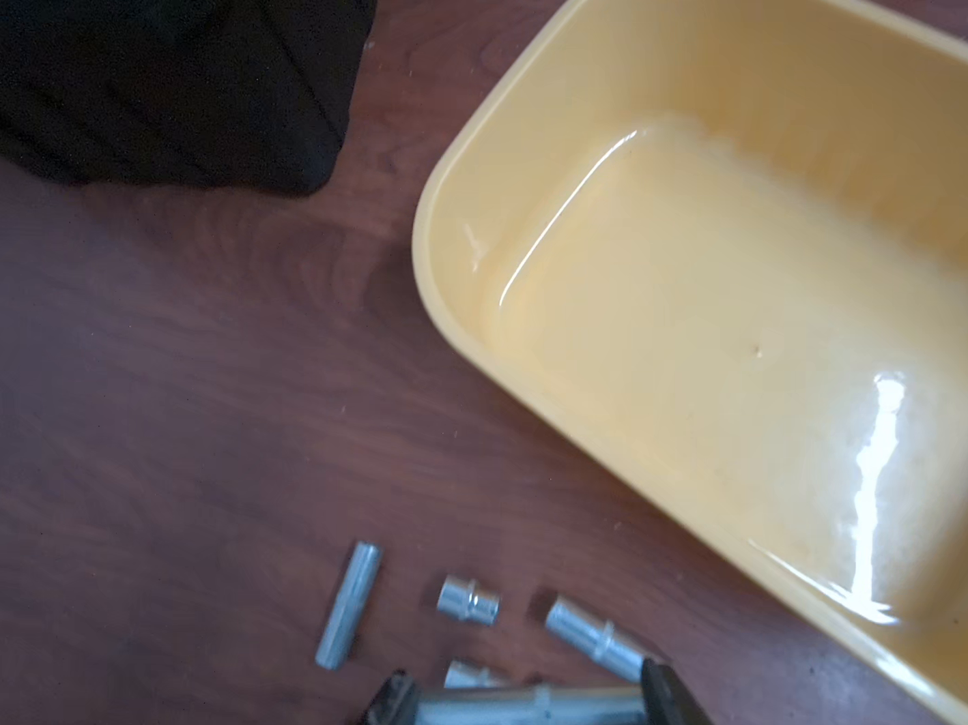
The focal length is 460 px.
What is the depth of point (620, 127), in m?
0.221
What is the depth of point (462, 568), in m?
0.195
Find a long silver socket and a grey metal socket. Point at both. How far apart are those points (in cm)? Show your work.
Long silver socket: pixel (364, 564), depth ≈ 19.3 cm
Grey metal socket: pixel (469, 603), depth ≈ 17.9 cm
Gap across the image ≈ 4.7 cm
Depth gap = 19.3 - 17.9 = 1.4 cm
Total distance = √(gap across the image² + depth gap²) = √(4.7² + 1.4²) = 4.9 cm
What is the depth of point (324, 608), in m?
0.199
